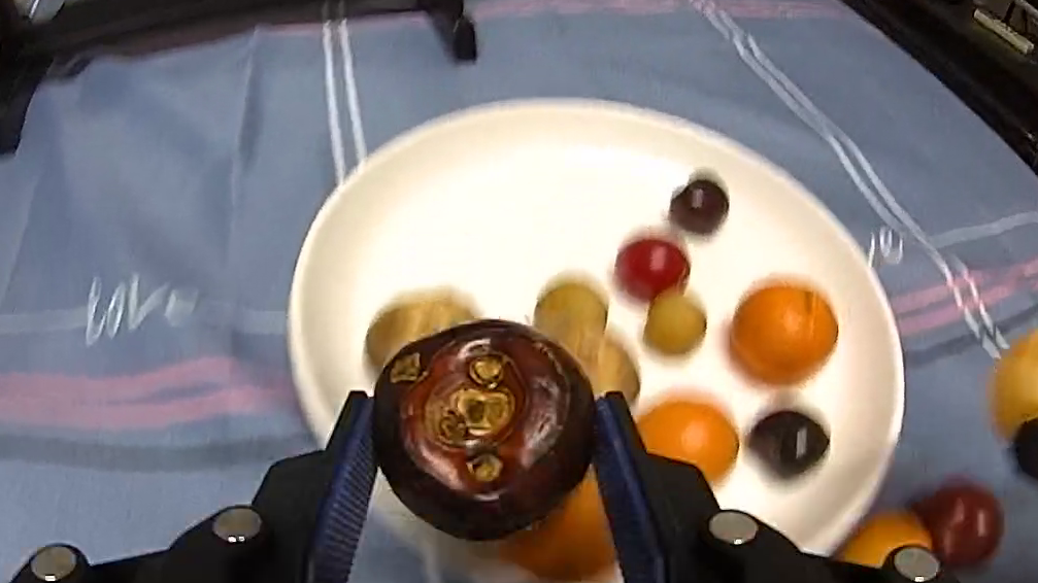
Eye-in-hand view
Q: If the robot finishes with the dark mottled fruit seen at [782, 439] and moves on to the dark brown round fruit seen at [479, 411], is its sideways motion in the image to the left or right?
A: left
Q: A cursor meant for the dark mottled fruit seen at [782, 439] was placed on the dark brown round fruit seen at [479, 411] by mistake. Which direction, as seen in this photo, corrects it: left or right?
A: right
